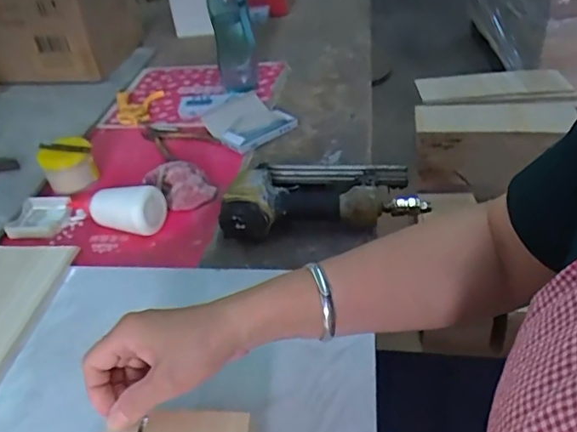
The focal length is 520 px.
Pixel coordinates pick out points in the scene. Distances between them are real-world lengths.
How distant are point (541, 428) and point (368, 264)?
19.1 centimetres

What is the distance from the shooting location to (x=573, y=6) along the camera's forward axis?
174.9 cm

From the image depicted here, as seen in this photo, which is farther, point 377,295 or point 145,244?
point 145,244

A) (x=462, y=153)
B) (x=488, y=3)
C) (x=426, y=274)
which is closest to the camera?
(x=426, y=274)

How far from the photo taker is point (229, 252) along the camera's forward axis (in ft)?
2.11

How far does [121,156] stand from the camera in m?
0.88

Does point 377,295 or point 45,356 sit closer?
point 377,295

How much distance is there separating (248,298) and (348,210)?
0.28 metres

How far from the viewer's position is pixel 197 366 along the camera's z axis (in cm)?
37.0

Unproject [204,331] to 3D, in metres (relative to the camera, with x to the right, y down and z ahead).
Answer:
(-0.060, 0.083, 0.372)

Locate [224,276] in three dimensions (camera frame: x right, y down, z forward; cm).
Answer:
(-7.6, 7.2, 61.2)

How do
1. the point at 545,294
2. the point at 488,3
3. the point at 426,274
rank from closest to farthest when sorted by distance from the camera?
the point at 545,294, the point at 426,274, the point at 488,3

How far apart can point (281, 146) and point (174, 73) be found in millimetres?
423

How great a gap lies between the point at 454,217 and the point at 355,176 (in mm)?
331

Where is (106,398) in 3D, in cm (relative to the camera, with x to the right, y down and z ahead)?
(-13.8, 13.9, 39.4)

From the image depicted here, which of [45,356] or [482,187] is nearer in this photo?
[45,356]

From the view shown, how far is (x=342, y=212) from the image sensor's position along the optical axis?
644 millimetres

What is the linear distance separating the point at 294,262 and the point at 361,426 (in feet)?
0.77

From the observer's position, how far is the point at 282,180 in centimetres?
72.5

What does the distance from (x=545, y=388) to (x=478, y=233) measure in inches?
7.04

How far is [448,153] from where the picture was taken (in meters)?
0.95

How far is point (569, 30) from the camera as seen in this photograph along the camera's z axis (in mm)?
1812

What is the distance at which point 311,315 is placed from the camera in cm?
39.6
